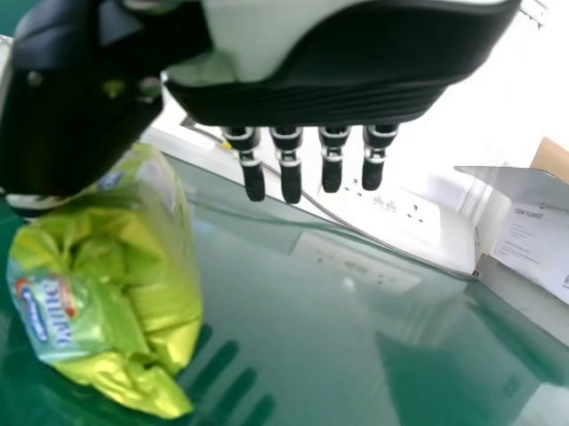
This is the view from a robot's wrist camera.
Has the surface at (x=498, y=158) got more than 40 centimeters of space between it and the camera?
Yep

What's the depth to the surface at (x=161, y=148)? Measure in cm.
Approx. 47.1 centimeters

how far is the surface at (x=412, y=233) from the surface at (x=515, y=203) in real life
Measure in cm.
Approx. 19.1 centimeters

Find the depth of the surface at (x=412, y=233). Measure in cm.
Approx. 50.4 centimeters

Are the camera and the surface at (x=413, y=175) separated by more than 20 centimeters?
Yep

